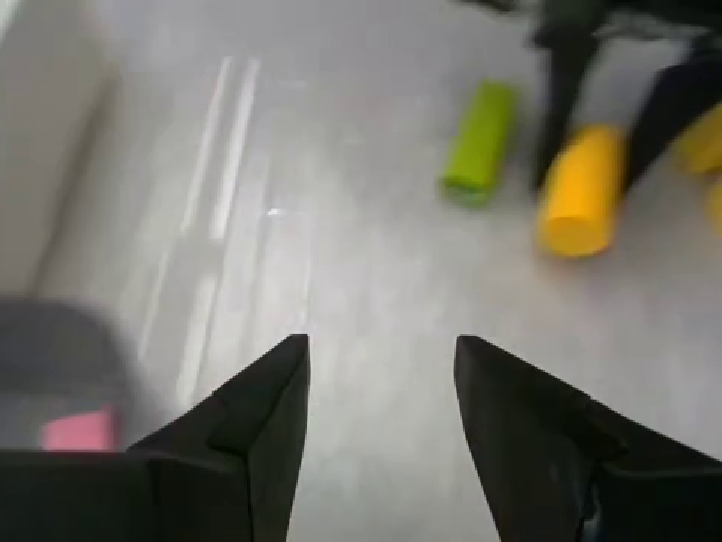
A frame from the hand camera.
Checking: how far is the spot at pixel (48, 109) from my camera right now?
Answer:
8.5 inches
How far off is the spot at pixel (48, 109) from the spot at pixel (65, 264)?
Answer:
2.9 inches
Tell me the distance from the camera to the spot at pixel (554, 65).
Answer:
8.9 inches
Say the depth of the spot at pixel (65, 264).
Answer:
8.9 inches
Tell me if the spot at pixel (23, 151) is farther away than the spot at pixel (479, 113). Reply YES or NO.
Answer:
NO
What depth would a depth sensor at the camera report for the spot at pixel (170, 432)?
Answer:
2.5 inches
